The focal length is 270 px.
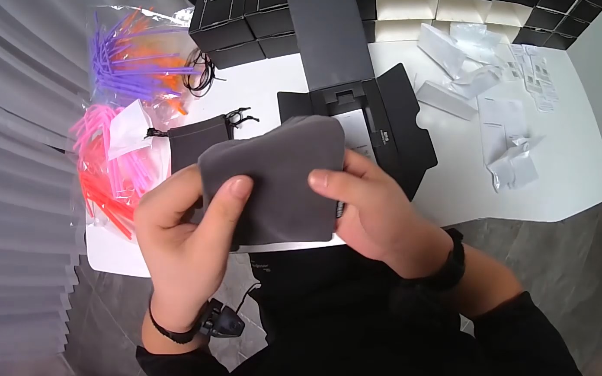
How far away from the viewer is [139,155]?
43.6 cm

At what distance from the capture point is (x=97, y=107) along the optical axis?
44.5 cm

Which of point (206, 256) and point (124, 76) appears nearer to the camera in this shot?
point (206, 256)

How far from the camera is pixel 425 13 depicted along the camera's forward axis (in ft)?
1.106

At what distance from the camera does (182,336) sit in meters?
0.223

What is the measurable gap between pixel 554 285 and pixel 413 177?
138.1 centimetres

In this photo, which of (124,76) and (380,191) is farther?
(124,76)

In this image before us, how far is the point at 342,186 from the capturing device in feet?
0.670

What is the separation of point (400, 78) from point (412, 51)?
0.153m

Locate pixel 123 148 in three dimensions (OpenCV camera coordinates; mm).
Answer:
(-333, -63, 411)

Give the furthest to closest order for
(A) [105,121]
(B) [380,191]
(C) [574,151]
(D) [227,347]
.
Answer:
(D) [227,347] → (A) [105,121] → (C) [574,151] → (B) [380,191]

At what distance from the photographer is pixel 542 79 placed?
1.068 feet

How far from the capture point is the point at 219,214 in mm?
163

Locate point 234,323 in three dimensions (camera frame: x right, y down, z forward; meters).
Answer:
(-0.070, 0.140, 0.242)

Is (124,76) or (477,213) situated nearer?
(477,213)

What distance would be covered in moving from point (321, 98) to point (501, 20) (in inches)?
14.86

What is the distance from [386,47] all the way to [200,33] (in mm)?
324

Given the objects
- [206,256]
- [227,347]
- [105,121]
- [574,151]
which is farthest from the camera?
[227,347]

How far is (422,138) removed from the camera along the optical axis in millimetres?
289

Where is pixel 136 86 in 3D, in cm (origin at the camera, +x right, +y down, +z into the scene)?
(-31.7, -18.0, 40.6)

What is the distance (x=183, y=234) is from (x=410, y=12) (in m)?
0.447

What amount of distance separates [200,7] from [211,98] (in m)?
0.172

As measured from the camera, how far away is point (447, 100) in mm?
330
